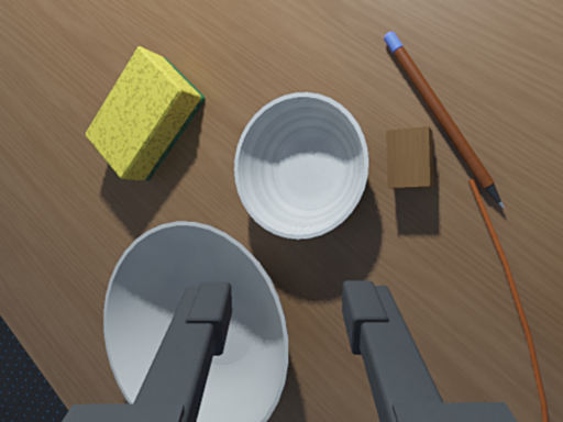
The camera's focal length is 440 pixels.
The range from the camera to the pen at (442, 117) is 0.299 metres.
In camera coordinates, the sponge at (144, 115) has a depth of 0.379 metres.
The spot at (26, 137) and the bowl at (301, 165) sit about 0.348 metres from each other.
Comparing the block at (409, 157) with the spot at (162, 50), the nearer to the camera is the block at (409, 157).
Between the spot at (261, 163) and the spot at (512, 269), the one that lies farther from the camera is the spot at (261, 163).
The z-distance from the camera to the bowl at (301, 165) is 0.350 metres.
